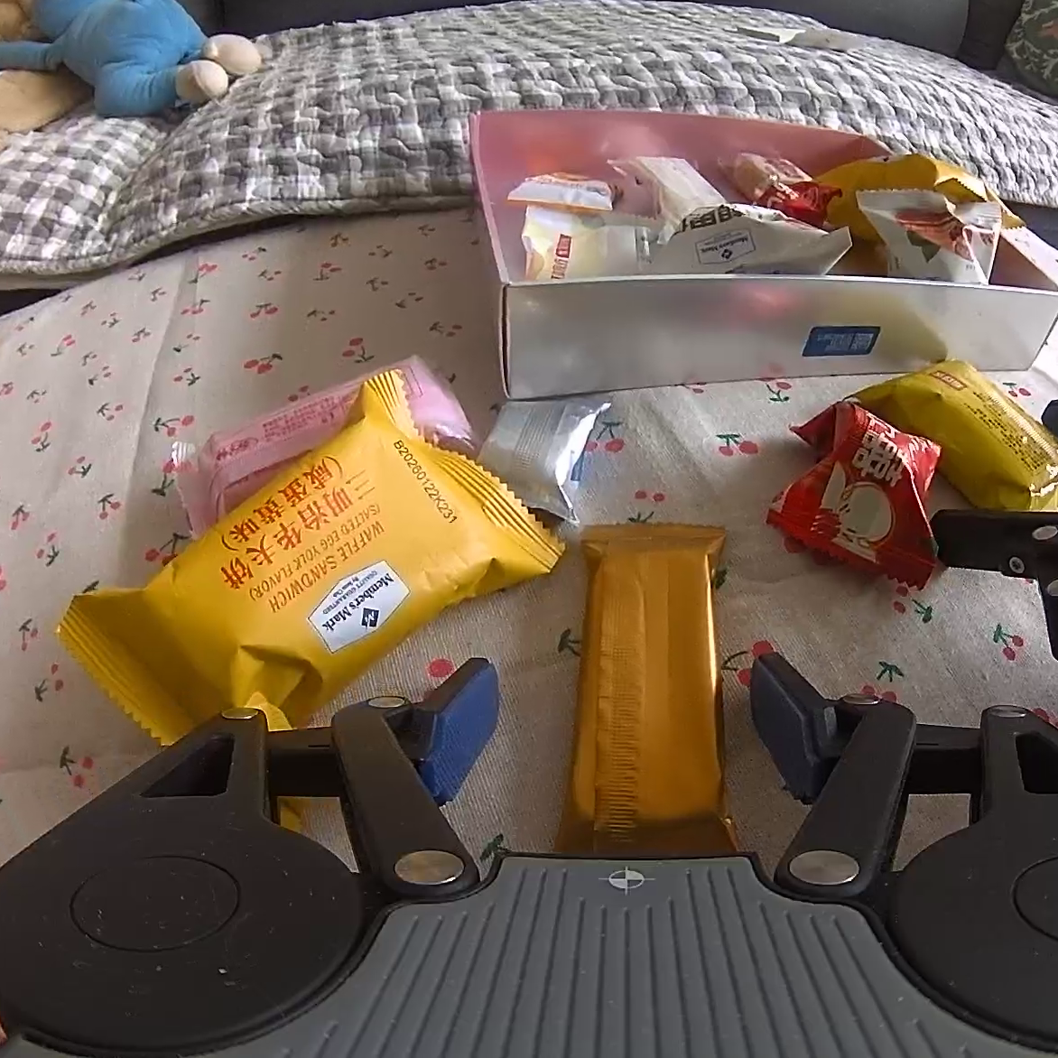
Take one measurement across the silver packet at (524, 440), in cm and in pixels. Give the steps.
Actual size ≈ 2.9 cm
Opposite edges: (491, 431), (581, 457)
Apparent size = √((581 - 491)² + (457 - 431)²) = 94 px
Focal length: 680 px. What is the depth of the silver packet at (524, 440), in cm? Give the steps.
Depth = focal length · actual size / apparent size = 680 · 2.9 / 94 = 21.0 cm
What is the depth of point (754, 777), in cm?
14.9
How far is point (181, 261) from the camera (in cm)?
30.0
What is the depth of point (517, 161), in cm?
33.8
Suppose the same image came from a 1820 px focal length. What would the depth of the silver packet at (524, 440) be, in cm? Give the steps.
Depth = focal length · actual size / apparent size = 1820 · 2.9 / 94 = 56.1 cm
